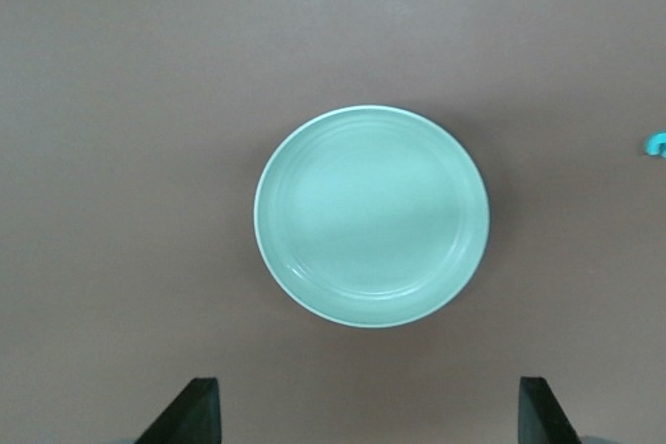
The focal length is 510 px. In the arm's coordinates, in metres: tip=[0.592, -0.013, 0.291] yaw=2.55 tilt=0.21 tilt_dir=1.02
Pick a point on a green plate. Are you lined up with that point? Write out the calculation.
Green plate: at (374, 210)
Going straight down, the gripper lands at: (386, 167)
Error right in the picture ≈ -0.013 m
Error up in the picture ≈ -0.039 m
Picture right, in the arm's axes = (cos(yaw), sin(yaw)) = (cos(2.55), sin(2.55)) = (-0.830, 0.558)
Picture up, in the arm's axes = (-sin(yaw), cos(yaw)) = (-0.558, -0.830)
Move = error right · picture right + error up · picture up = -0.013 · (-0.830, 0.558) + (-0.039) · (-0.558, -0.830) = (0.033, 0.025) m
Target = tip + move = (0.592, -0.013) + (0.033, 0.025) = (0.625, 0.012) m
Distance to move = √(0.033² + 0.025²) = 0.041 m
Lined up (within 0.02 m)? 0.041 ≥ 0.02, so no
